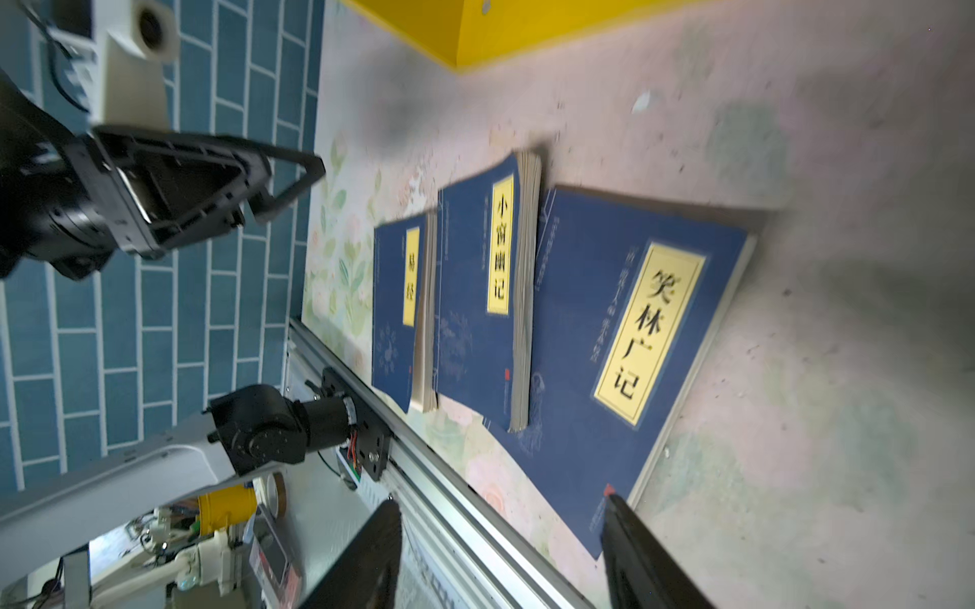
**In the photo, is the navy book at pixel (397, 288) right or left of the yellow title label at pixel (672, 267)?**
left

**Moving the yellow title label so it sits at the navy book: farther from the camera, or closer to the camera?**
farther

